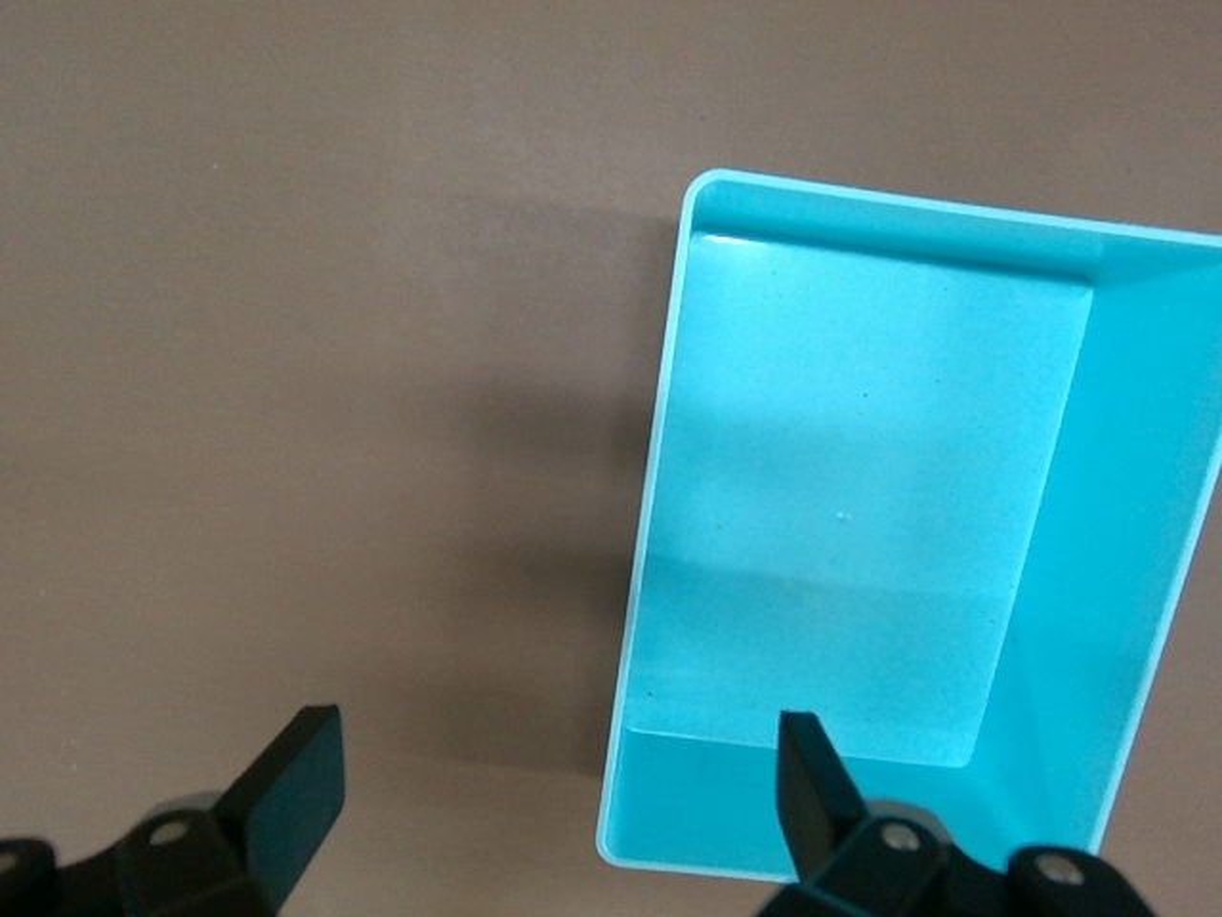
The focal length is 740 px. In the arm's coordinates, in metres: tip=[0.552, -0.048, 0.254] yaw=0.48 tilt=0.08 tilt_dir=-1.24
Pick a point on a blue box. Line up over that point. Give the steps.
Blue box: at (940, 415)
Where the gripper would land: (596, 480)
Error right in the image ≈ 0.192 m
Error up in the image ≈ 0.034 m
Image right, in the arm's axes = (cos(yaw), sin(yaw)) = (cos(0.48), sin(0.48)) = (0.887, 0.462)
Image up, in the arm's axes = (-sin(yaw), cos(yaw)) = (-0.462, 0.887)
Move = error right × image right + error up × image up = 0.192 × (0.887, 0.462) + 0.034 × (-0.462, 0.887) = (0.155, 0.119) m
Target = tip + move = (0.552, -0.048) + (0.155, 0.119) = (0.707, 0.071) m
Distance to move = √(0.155² + 0.119²) = 0.195 m
Already lined up (within 0.02 m)? 0.195 ≥ 0.02, so no
